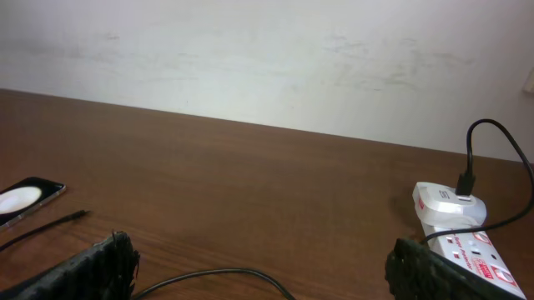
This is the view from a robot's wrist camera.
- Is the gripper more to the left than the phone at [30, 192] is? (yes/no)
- no
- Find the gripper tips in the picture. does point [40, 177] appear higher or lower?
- higher
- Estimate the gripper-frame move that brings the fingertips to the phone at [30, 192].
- 13.2 inches left; 5.7 inches down; 9.8 inches forward
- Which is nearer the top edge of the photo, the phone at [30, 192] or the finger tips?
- the phone at [30, 192]
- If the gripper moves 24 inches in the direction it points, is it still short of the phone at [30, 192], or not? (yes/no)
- no
